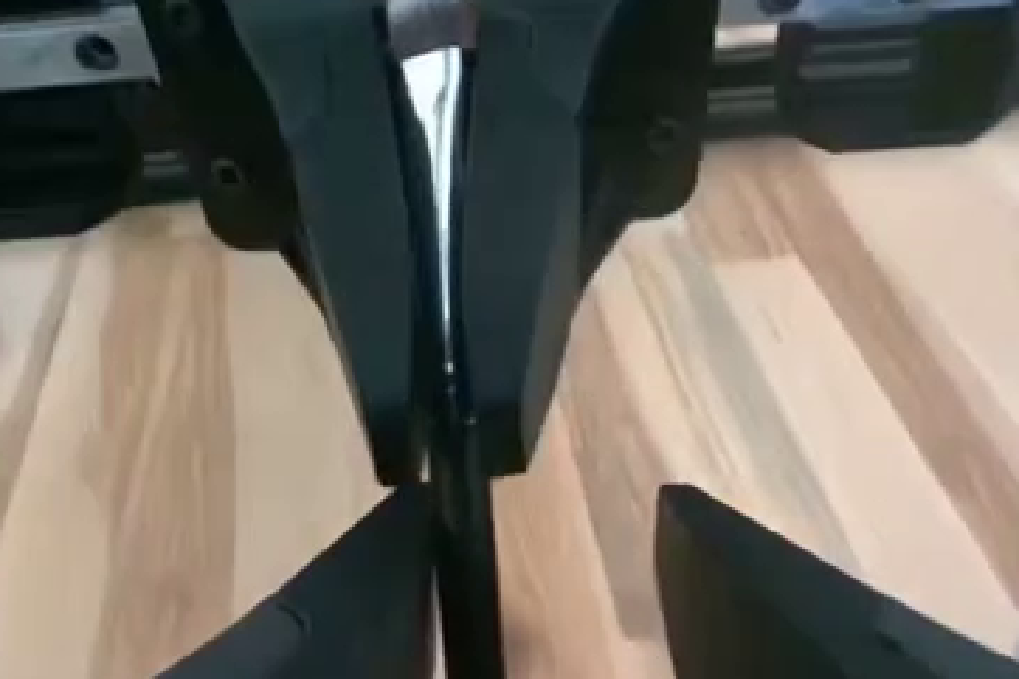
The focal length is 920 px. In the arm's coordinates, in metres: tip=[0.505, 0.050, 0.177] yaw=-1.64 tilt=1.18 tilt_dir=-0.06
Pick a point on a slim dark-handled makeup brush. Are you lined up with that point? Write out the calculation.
Slim dark-handled makeup brush: at (451, 159)
Spot straight below the gripper: (549, 511)
Gap right in the picture ≈ -0.011 m
Gap up in the picture ≈ 0.023 m
Picture right, in the arm's axes = (cos(yaw), sin(yaw)) = (cos(-1.64), sin(-1.64)) = (-0.069, -0.998)
Picture up, in the arm's axes = (-sin(yaw), cos(yaw)) = (0.998, -0.069)
Move = gap right · picture right + gap up · picture up = -0.011 · (-0.069, -0.998) + 0.023 · (0.998, -0.069) = (0.024, 0.009) m
Target = tip + move = (0.505, 0.050) + (0.024, 0.009) = (0.529, 0.059) m
Distance to move = √(0.024² + 0.009²) = 0.026 m
Lined up (within 0.02 m)? 0.026 ≥ 0.02, so no
